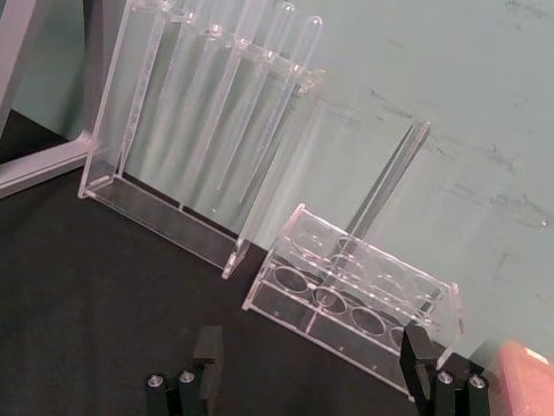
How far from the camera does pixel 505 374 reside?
1.149 feet

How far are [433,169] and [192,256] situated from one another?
219 mm

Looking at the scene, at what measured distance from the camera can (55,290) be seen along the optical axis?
0.305 meters

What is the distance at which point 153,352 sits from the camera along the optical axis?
0.965 ft

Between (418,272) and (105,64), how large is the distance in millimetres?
339

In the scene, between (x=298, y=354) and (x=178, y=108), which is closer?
(x=298, y=354)

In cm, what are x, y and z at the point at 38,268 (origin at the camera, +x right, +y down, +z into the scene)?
(-16.5, 4.2, 31.4)

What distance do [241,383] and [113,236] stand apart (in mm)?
162

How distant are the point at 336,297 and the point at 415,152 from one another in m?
0.147

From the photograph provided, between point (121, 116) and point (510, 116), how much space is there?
323mm

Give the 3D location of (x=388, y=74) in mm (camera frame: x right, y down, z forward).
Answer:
(91, -109, 358)

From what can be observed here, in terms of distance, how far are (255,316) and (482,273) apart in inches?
8.07

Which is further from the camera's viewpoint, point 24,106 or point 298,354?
point 24,106

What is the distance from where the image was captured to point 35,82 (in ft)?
1.530

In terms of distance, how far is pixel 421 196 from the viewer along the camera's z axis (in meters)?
0.385

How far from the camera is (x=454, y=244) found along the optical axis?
391mm

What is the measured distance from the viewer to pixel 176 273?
1.200ft

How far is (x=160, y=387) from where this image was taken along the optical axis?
5.34 inches

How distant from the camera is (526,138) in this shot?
0.343 metres

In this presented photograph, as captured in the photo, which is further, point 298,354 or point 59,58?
point 59,58

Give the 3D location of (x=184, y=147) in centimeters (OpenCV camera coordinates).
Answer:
(-8.9, -5.9, 43.6)
